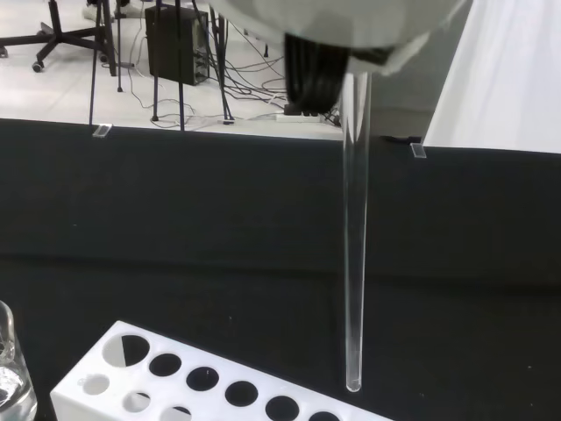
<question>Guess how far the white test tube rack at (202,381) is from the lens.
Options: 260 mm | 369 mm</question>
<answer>369 mm</answer>
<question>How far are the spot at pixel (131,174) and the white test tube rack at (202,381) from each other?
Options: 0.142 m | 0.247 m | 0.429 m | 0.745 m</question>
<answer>0.429 m</answer>
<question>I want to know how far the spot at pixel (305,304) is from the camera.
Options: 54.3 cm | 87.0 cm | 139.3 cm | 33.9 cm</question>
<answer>54.3 cm</answer>
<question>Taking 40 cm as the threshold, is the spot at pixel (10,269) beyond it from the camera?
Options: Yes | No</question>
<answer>Yes</answer>
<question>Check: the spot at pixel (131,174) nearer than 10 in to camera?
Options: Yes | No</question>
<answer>No</answer>
